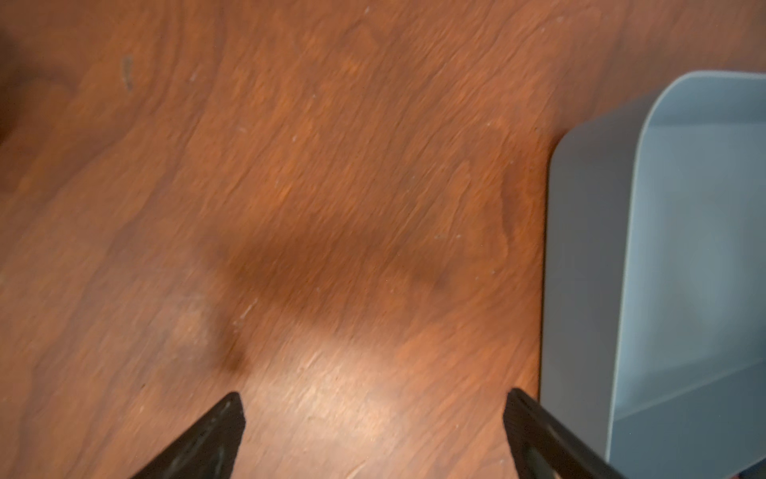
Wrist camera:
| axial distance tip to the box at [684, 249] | 8.3 cm. |
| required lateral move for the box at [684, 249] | Right. |
